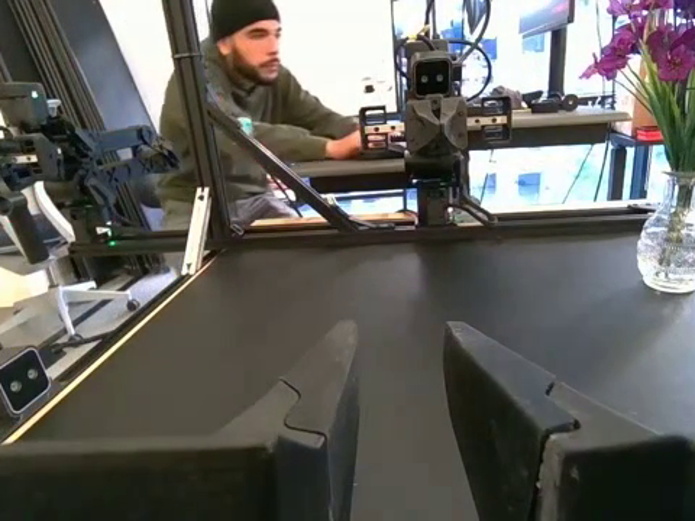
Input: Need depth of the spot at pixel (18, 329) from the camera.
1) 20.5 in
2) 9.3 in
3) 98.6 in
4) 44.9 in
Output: 3)
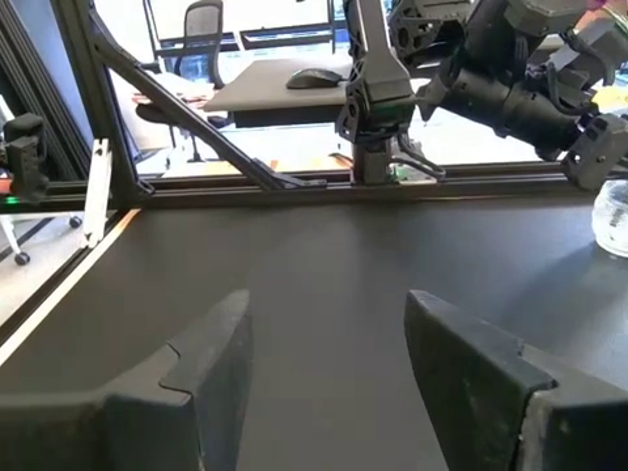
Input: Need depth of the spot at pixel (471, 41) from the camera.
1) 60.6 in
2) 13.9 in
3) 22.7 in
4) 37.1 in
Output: 2)
